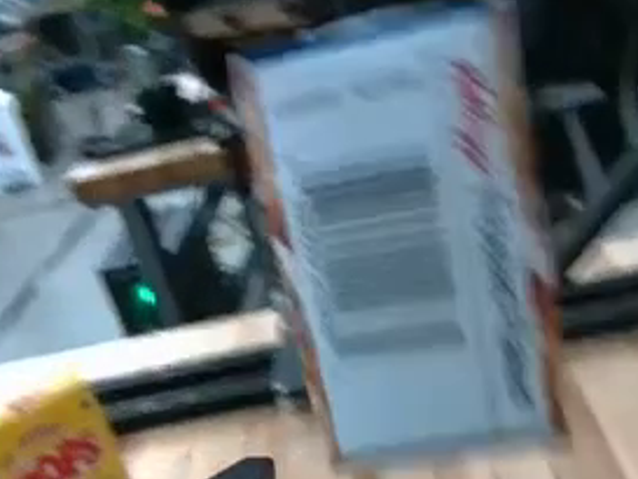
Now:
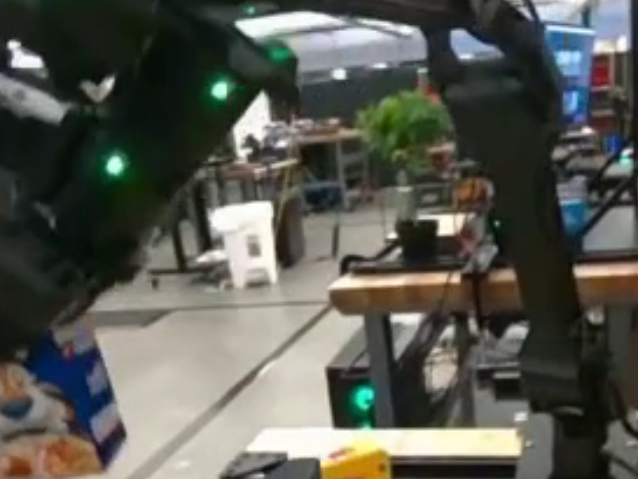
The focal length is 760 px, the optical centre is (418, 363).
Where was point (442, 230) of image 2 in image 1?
[182, 93]
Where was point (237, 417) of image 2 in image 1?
[28, 341]
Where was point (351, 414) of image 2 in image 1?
[138, 317]
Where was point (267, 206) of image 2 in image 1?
[2, 95]
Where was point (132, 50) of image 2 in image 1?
moved
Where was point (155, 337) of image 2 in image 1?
out of view
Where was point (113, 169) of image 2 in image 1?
out of view
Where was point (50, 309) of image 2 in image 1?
moved
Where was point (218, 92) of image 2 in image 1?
moved
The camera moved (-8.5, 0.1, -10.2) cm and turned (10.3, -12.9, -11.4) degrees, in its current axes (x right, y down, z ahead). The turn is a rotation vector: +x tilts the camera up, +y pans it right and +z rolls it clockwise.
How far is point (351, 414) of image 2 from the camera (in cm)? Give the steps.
Same point in image 1: (138, 317)
Lens distortion: small
Corrected for the turn = (138, 317) rotated by (-10.3, 12.9, 11.4) degrees = (320, 417)
Parallax in x = 320 - 351 = -31 px
Pixels from centre = 320 - 418 = -98 px
Depth = (focal length × move right - pixels from centre × move ahead) / parallax = (760 × (-8.5) - (-98) × (-10.2)) / (-31) = (-6460 - 999.6) / (-31) = -7459.6 / (-31) = 240.6 cm
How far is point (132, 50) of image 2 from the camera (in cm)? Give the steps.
Same point in image 1: it moved, so can't triangulate
Depth by eye ≈ 32.1 cm
